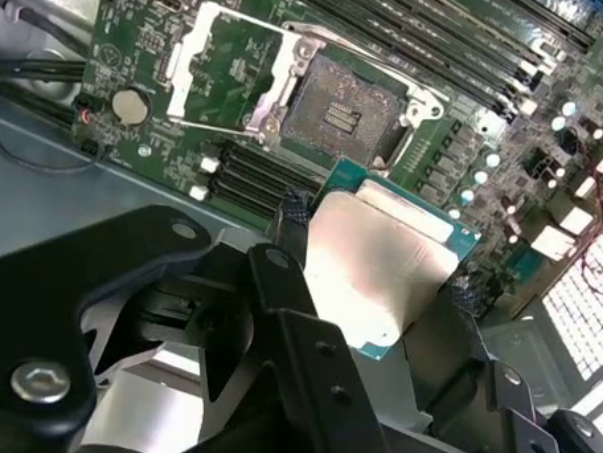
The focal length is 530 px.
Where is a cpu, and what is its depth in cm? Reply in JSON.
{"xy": [377, 269], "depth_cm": 14.8}
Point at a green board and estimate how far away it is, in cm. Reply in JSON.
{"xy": [337, 111], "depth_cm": 30.6}
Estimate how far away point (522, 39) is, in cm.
28.1
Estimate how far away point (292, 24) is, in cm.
28.0
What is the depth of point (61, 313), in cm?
7.2
